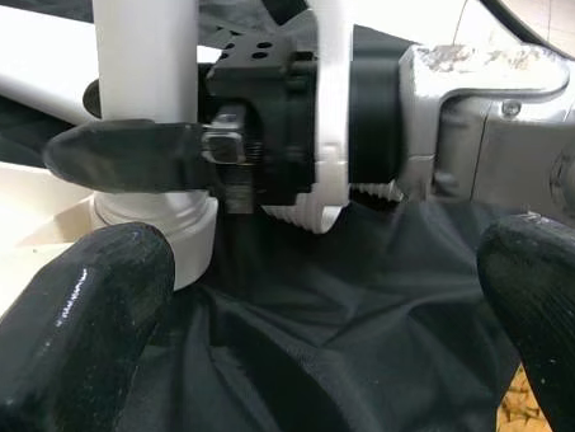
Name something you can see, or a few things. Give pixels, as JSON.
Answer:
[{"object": "corner socket", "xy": [158, 222]}]

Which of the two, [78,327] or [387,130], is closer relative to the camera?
[78,327]

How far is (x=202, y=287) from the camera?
218 millimetres

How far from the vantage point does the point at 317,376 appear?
0.628 ft

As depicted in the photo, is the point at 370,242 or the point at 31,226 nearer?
the point at 31,226

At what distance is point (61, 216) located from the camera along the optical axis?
183 mm

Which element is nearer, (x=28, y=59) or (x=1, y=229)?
(x=1, y=229)

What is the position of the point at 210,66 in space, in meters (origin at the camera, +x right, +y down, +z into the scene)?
(-0.029, -0.057, 0.193)

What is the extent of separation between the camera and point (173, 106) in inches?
6.98

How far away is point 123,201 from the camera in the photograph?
18.5cm

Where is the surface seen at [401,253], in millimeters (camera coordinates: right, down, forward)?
(56, 18, 253)

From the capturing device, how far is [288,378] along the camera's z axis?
0.622 feet

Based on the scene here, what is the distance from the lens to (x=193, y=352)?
193 mm

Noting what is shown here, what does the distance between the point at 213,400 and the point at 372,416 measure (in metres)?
0.056

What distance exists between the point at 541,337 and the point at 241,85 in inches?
5.00

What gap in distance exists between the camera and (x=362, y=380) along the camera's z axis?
193mm

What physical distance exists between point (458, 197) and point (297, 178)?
0.199 feet

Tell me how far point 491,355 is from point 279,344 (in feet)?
0.293
